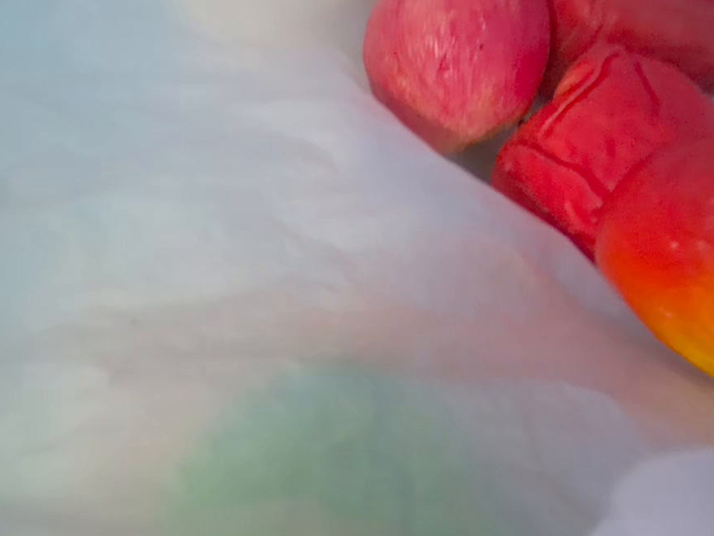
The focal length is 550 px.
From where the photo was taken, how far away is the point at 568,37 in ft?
0.619

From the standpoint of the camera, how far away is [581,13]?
0.608 feet

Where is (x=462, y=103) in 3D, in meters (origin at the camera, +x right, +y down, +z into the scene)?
(0.035, -0.050, 0.181)

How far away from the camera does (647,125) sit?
157 mm

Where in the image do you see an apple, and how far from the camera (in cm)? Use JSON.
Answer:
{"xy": [458, 45], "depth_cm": 17.6}

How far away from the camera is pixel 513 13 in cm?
17.5

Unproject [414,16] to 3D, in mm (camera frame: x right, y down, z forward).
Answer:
(18, -75, 180)

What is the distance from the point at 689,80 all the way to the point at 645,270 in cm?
7.7

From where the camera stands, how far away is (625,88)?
0.163 meters

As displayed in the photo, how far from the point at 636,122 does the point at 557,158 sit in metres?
0.022

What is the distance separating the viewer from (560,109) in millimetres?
172

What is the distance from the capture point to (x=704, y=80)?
181 millimetres

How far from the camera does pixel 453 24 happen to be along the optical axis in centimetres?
17.5
